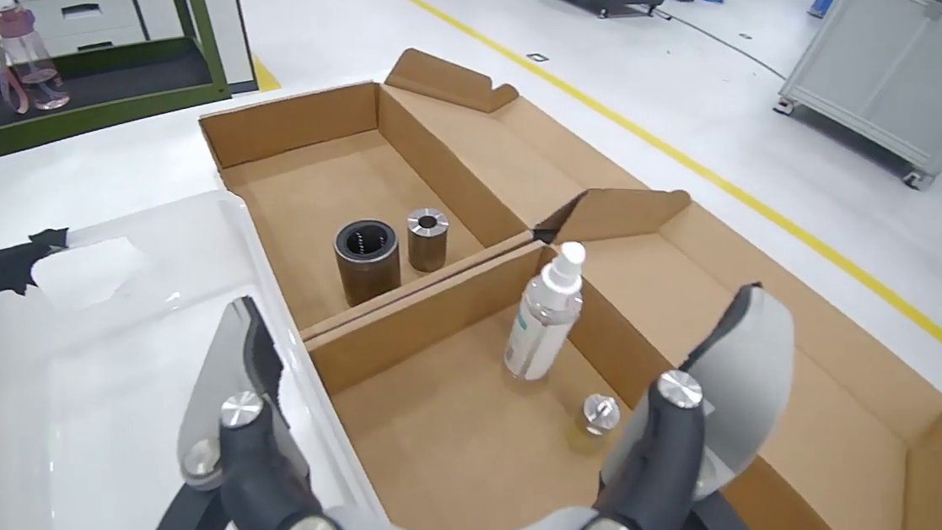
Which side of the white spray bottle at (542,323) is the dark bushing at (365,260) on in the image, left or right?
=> Left
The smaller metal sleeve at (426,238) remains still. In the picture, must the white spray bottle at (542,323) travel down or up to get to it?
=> Up
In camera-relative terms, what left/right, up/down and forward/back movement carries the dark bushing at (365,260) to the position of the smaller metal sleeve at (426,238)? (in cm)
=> Right by 4.1 cm, up by 2.2 cm, forward by 5.5 cm
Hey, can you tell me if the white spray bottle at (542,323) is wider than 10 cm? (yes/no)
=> No
